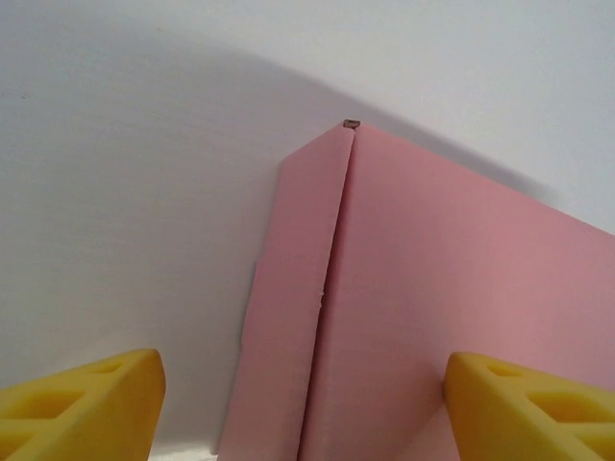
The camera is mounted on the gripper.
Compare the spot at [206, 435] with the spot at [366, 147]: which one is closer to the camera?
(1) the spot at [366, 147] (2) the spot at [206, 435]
1
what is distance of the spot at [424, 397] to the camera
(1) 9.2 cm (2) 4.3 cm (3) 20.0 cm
1
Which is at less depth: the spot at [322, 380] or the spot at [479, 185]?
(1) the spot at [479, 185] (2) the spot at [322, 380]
2
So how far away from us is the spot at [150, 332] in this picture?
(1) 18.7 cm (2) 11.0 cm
2
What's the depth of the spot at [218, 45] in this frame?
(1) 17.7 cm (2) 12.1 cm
2
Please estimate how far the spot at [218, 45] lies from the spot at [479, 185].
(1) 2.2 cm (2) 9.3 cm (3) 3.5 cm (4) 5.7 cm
2
